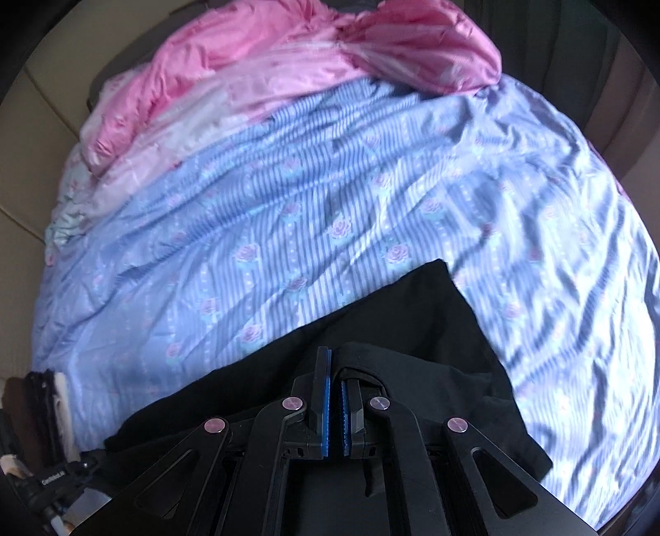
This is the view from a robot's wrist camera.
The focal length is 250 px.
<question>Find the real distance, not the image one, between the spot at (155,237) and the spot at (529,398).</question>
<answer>around 46.3 cm</answer>
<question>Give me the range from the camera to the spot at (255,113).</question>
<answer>around 31.1 cm</answer>
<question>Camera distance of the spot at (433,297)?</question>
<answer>around 21.1 cm</answer>
